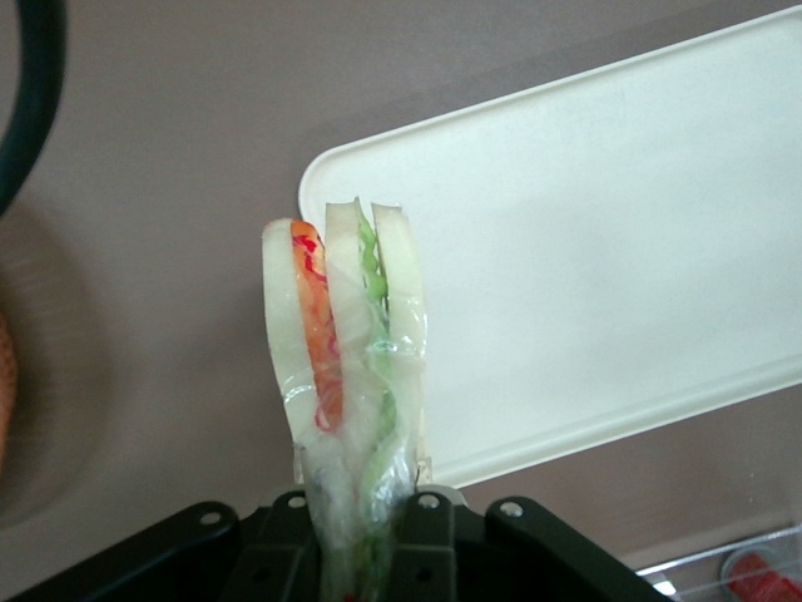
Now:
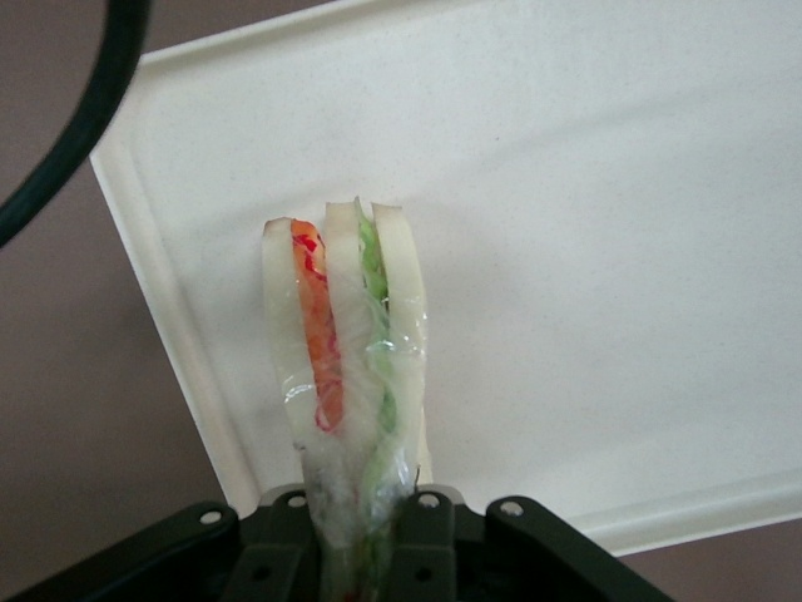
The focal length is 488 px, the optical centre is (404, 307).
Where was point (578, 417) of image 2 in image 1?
[590, 350]
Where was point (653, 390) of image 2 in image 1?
[635, 330]
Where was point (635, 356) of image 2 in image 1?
[623, 309]
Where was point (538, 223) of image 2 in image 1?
[559, 231]
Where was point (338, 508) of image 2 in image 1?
moved
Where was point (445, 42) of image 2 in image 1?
[502, 129]
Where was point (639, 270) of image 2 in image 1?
[621, 255]
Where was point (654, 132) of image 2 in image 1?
[624, 174]
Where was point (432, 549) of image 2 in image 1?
on the gripper
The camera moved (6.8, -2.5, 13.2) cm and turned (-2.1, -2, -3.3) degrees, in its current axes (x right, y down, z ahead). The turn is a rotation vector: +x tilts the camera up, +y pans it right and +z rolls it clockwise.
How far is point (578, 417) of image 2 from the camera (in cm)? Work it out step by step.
Same point in image 1: (590, 350)
Lens distortion: small
Without the rotation = (590, 350) rotated by (2.1, 2, 3.3) degrees = (607, 344)
Disparity in y = 344 - 417 = -73 px
Pixels from centre = 344 - 307 = 37 px
Depth = (focal length · move down - pixels from centre · move ahead) / disparity = (488 · (-2.5) - 37 · 13.2) / (-73) = (-1220 - 488.4) / (-73) = -1708.4 / (-73) = 23.4 cm
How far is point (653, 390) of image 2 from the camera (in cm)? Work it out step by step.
Same point in image 1: (635, 330)
Lens distortion: small
Without the rotation = (635, 330) rotated by (2.1, 2, 3.3) degrees = (655, 326)
Disparity in y = 326 - 390 = -64 px
Pixels from centre = 326 - 307 = 19 px
Depth = (focal length · move down - pixels from centre · move ahead) / disparity = (488 · (-2.5) - 19 · 13.2) / (-64) = (-1220 - 250.8) / (-64) = -1470.8 / (-64) = 23.0 cm
